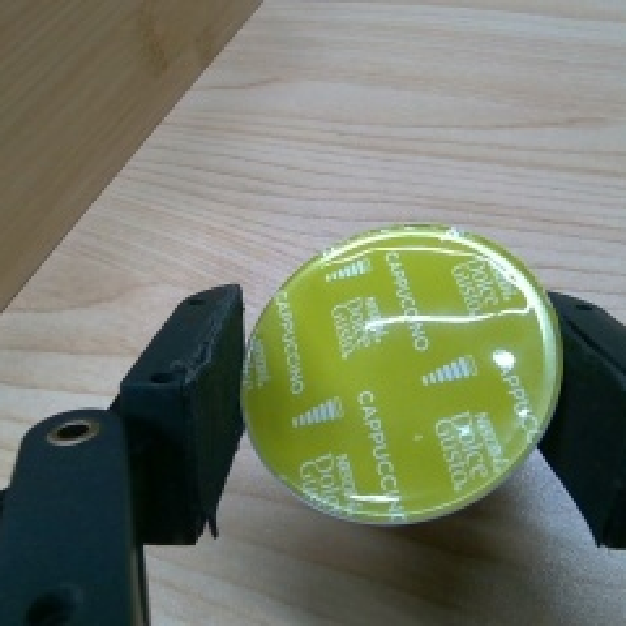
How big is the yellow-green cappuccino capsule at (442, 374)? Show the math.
Real span ≈ 4.5 cm
Edges: (243, 374), (559, 374)
Apparent span = 559 − 243 = 316 px
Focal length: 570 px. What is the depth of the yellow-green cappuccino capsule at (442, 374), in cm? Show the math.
Depth = focal length × real span / apparent span = 570 × 4.5 / 316 = 8.1 cm
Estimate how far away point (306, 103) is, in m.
0.200
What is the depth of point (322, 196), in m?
0.174
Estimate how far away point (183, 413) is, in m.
0.069
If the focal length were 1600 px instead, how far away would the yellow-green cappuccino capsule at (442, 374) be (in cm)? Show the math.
Depth = focal length × real span / apparent span = 1600 × 4.5 / 316 = 22.8 cm
